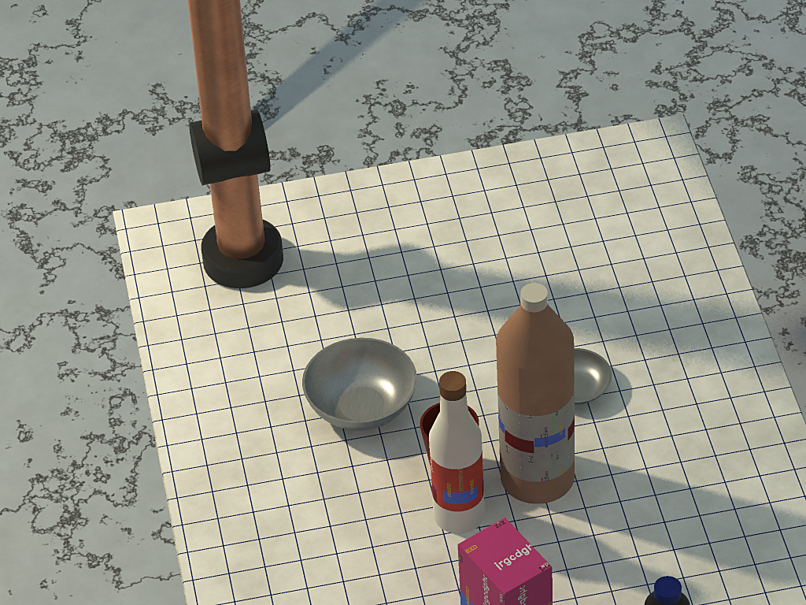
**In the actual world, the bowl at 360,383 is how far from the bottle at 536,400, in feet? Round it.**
About 1ft

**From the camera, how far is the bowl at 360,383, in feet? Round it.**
About 12ft

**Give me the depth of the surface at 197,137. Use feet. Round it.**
About 12ft

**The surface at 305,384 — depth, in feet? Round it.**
About 12ft

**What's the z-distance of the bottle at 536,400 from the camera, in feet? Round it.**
About 11ft

